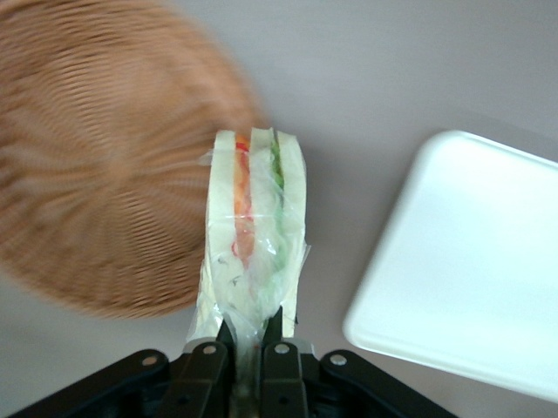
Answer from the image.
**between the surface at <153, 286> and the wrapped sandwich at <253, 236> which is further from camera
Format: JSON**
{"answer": "surface at <153, 286>"}

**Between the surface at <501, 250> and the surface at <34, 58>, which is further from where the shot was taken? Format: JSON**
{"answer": "surface at <501, 250>"}

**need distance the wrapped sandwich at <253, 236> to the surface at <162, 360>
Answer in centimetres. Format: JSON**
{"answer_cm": 5.7}

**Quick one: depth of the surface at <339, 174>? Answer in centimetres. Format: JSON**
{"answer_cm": 34.0}

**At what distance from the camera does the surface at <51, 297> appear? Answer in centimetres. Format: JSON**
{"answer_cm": 33.1}

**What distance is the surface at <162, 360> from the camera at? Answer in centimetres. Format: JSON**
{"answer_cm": 11.0}

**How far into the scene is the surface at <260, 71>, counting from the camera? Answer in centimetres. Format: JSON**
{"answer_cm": 30.7}

